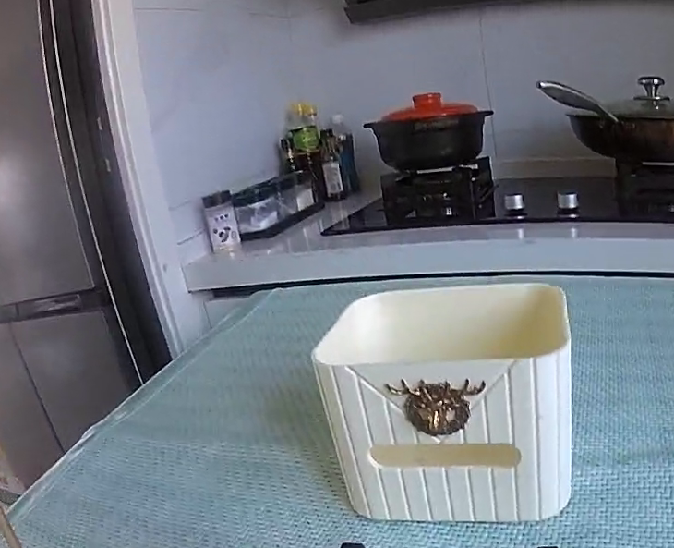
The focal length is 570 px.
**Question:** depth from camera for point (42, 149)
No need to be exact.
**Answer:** About 102 cm

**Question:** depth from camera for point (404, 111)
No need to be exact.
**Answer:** About 108 cm

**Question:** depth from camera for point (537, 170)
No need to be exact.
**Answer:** About 126 cm

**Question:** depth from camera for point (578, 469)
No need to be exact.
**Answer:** About 37 cm

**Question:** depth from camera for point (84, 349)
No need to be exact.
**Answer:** About 115 cm

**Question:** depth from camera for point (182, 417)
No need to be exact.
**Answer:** About 59 cm

